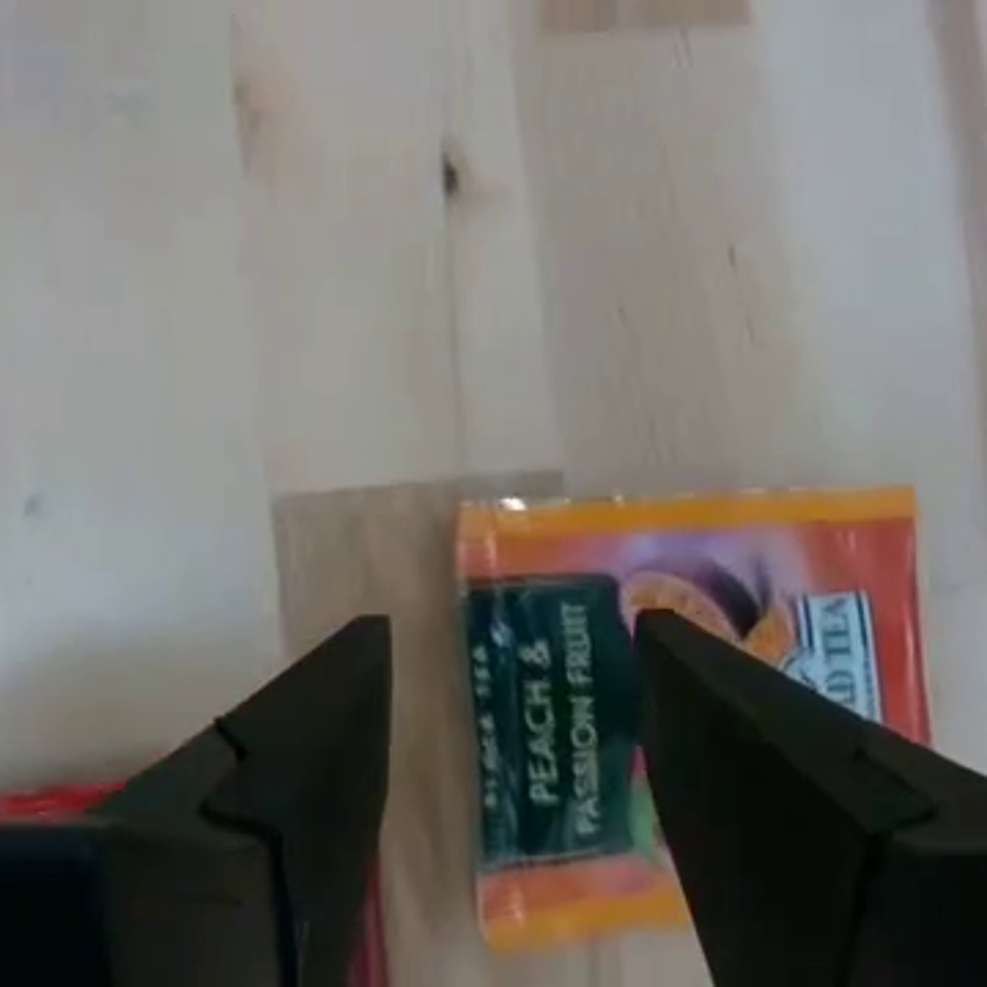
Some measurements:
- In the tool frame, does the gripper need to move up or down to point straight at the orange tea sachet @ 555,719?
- down
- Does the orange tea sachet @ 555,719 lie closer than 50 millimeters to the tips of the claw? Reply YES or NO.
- YES
